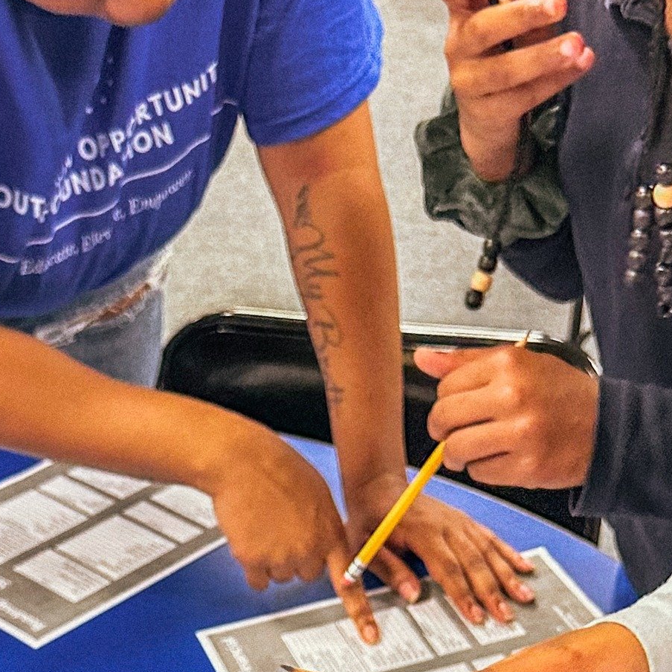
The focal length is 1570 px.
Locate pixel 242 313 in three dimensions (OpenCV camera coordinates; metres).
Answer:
(-0.12, -0.03, 1.99)

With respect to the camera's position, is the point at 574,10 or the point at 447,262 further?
the point at 447,262

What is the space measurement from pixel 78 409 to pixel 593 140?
0.50 meters

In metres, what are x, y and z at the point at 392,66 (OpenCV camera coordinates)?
(0.16, -0.75, 4.46)

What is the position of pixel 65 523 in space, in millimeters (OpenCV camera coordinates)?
(-250, 174, 1453)

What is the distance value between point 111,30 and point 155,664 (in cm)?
54

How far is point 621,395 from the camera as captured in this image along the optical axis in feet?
4.10

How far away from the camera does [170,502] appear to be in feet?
4.86

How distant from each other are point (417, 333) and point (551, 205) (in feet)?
2.10

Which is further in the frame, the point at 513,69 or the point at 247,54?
the point at 247,54

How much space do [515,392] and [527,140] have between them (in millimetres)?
262

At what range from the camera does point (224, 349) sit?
199cm

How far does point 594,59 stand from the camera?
1.28m

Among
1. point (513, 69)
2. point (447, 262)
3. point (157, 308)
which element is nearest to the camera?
point (513, 69)

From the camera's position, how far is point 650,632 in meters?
0.93

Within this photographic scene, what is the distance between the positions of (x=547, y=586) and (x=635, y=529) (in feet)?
0.43

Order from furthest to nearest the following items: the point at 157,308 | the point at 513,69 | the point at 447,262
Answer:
the point at 447,262, the point at 157,308, the point at 513,69

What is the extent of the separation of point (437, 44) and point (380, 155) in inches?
25.3

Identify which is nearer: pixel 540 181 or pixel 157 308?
pixel 540 181

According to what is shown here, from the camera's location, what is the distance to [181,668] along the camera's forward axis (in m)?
1.26

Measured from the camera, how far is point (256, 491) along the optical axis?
135cm

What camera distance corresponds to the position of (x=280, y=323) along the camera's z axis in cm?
196

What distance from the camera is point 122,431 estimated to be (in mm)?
1389
